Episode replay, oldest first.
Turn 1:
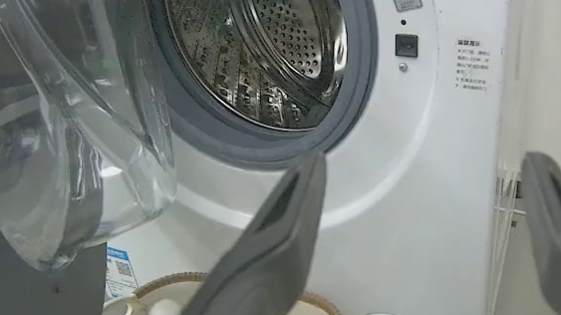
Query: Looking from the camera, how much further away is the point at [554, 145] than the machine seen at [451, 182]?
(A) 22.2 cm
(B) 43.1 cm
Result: (B)
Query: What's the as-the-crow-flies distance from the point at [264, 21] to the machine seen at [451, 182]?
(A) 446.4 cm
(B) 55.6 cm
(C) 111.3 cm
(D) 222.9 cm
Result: (B)
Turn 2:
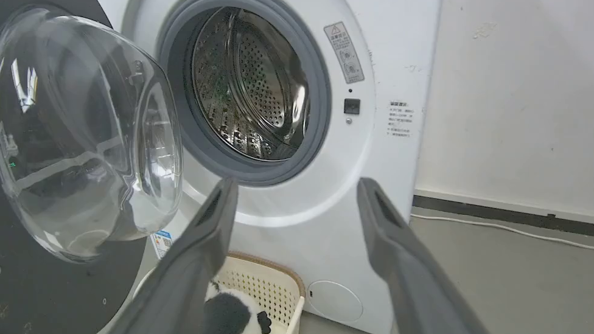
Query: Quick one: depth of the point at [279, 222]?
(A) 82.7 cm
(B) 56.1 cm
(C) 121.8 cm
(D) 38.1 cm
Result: (B)
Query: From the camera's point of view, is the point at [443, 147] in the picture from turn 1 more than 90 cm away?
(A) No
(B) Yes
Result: (A)
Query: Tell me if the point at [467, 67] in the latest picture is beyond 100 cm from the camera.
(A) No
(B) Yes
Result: (A)
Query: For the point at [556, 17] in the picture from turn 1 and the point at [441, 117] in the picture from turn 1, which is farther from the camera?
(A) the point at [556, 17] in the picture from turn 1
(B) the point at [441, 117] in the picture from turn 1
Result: (A)
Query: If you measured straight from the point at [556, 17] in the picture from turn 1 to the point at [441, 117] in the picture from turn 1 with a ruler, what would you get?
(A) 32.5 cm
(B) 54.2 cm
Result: (B)
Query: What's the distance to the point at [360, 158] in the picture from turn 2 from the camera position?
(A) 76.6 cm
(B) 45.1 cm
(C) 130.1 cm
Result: (B)
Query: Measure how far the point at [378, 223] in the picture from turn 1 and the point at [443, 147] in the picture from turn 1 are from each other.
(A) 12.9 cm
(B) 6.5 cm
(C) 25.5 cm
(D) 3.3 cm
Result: (A)
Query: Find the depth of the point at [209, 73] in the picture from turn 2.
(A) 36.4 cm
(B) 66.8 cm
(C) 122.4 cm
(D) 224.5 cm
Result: (B)
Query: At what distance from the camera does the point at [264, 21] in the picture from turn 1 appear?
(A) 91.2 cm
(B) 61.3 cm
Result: (A)
